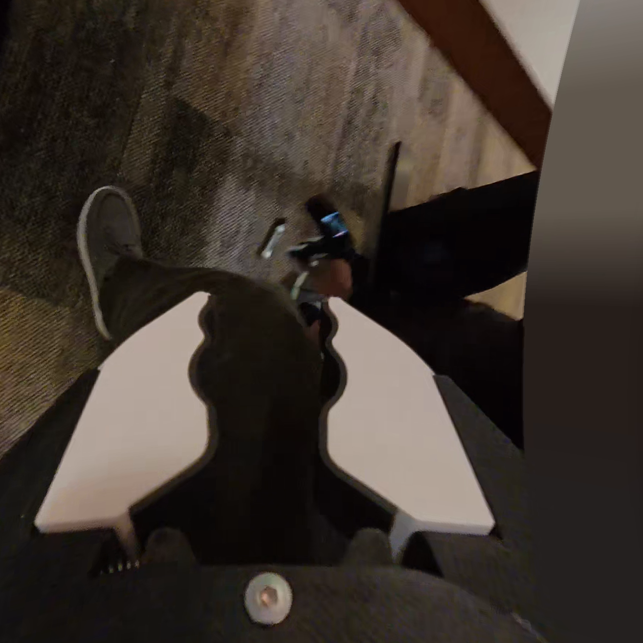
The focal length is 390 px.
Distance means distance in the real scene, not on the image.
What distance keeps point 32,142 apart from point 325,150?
0.719m

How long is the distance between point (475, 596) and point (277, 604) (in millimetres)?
25

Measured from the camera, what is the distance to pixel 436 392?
91 mm

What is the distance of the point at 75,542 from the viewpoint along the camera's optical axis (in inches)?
2.16

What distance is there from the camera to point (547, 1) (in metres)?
0.255

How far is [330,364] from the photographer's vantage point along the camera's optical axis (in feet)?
0.336

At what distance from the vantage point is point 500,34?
220mm

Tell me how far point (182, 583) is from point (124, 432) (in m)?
0.035

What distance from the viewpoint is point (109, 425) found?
74 mm

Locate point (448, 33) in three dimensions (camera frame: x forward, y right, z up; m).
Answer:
(0.222, 0.064, 0.151)

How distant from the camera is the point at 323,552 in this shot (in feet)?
0.738

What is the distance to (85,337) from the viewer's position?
0.685 meters

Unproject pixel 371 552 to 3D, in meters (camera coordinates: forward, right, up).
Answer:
(0.059, 0.007, -0.034)

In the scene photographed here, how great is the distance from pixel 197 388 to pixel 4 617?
4.9 centimetres

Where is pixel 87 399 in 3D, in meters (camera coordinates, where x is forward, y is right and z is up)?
(0.080, -0.051, -0.017)

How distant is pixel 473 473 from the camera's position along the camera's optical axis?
7.3 cm
